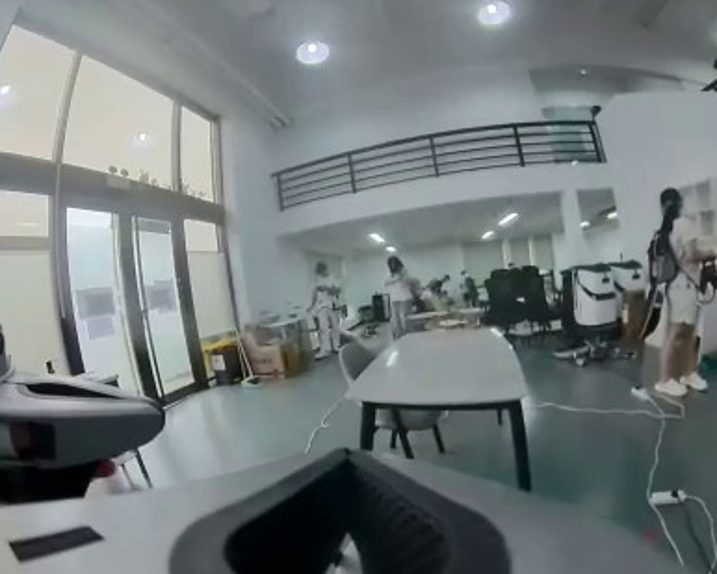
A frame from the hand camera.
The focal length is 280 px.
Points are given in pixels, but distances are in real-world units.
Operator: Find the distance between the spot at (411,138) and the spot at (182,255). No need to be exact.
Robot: 14 feet
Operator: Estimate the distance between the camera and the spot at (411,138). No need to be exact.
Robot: 16 feet
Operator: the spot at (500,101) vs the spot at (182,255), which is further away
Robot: the spot at (500,101)
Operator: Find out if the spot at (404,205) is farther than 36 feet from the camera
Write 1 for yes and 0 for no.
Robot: 0
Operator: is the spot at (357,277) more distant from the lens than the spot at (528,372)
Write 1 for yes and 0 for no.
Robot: 1
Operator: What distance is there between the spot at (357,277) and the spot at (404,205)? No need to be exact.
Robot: 8 feet
